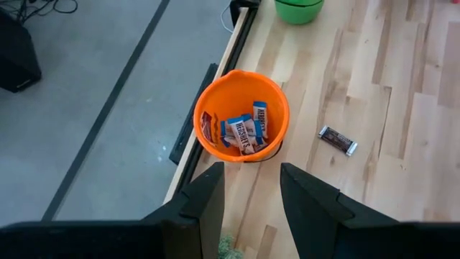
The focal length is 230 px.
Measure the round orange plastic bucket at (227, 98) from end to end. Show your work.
Real size ≈ 16.9 cm
Edges: (197, 102), (285, 132)
Size in pixels = √((285 - 197)² + (132 - 102)²) = 93 px
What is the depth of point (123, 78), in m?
1.743
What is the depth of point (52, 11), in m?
2.119
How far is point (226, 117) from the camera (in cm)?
51.5
